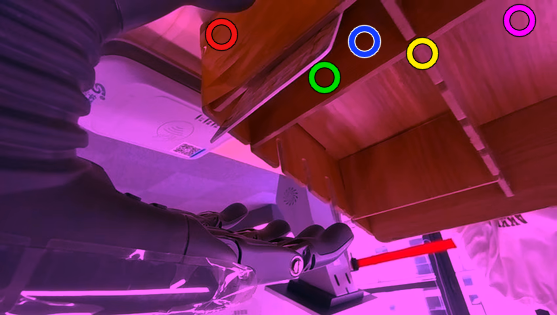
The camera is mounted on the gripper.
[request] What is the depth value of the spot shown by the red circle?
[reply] That's 16.5 cm.
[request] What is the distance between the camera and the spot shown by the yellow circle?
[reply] Close to 11.5 cm.
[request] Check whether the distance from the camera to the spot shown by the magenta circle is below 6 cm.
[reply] No.
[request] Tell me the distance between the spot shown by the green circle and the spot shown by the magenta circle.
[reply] Estimated: 10.3 cm.
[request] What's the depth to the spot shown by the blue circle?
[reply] I'd estimate 13.0 cm.
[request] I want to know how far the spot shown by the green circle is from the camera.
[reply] The camera is 14.2 cm from the spot shown by the green circle.
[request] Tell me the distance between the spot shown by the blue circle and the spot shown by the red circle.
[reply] It comes to 8.3 cm.
